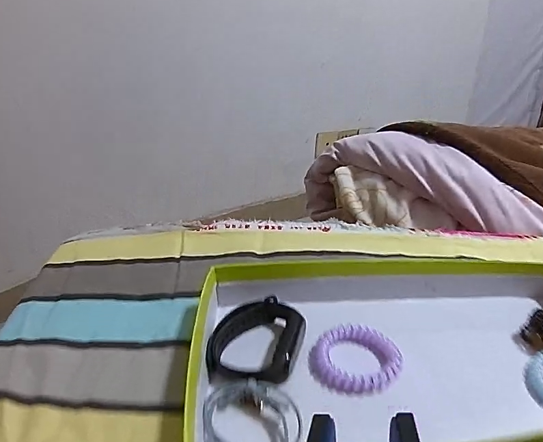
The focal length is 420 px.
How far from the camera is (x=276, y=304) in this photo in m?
0.27

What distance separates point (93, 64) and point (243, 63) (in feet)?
1.42

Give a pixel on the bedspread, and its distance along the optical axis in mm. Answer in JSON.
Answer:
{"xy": [92, 428], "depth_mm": 204}

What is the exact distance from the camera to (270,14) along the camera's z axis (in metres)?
1.16

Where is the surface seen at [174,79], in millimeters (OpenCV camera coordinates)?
(-282, -402, 1120)

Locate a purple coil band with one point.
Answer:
(356,358)

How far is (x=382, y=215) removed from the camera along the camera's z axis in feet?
2.01

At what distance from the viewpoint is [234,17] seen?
3.655 feet

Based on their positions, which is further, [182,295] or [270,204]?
[270,204]

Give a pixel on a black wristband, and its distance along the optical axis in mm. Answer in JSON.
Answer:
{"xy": [257, 342], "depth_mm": 261}

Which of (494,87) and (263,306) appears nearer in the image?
(263,306)

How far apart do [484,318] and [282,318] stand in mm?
151

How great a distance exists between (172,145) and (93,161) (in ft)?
0.77

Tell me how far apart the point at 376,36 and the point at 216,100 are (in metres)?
0.60

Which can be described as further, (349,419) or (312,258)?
(312,258)

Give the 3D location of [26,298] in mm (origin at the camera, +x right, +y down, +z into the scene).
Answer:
(-213, 51, 314)

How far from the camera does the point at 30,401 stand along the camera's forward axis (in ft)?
0.72

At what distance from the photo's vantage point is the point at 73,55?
3.127 feet

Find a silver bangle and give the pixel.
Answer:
(250, 418)

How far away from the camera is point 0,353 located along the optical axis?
257 millimetres

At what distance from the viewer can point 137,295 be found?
0.31m
